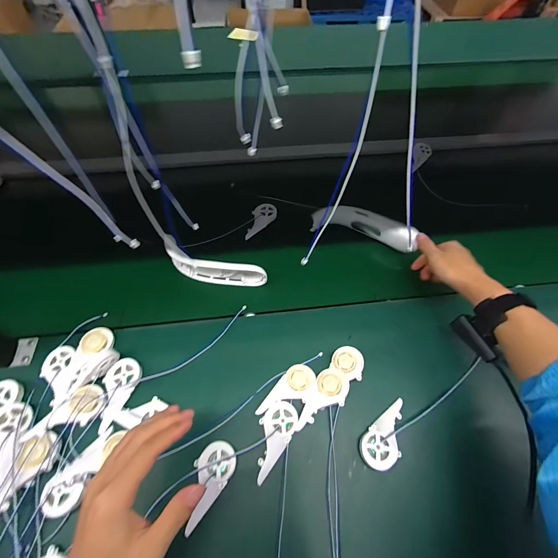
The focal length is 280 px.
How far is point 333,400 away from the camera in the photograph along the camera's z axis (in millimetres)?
376

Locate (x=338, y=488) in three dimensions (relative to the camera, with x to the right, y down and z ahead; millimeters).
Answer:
(73, 257, 345)

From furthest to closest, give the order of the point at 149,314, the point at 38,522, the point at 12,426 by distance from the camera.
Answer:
the point at 149,314 > the point at 12,426 > the point at 38,522

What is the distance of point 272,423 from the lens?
366 mm

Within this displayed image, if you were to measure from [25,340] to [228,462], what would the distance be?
1.191 feet

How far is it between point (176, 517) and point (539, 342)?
0.398 m

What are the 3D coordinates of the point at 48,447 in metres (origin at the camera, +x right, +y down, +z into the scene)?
(-0.288, 0.210, 0.351)

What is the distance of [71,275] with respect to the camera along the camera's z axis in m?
0.596

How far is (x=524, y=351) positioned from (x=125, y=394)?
0.503 m

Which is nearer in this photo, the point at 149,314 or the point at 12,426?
the point at 12,426

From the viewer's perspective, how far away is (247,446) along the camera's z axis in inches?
14.03

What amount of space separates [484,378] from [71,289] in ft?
2.544

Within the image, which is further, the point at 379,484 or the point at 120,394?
the point at 120,394

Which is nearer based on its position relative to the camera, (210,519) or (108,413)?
(210,519)

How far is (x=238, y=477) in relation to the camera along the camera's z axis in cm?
34.7

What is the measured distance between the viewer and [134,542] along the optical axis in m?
0.211

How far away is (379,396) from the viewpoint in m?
0.401

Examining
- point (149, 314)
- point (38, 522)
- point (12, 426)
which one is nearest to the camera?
point (38, 522)

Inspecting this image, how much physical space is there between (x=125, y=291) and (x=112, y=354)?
0.353 m

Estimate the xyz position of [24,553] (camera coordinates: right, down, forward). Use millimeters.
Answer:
(-275, 296, 304)

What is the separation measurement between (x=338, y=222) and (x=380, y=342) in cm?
24.3

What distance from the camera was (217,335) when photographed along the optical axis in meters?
0.448

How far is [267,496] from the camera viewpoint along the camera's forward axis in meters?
0.339
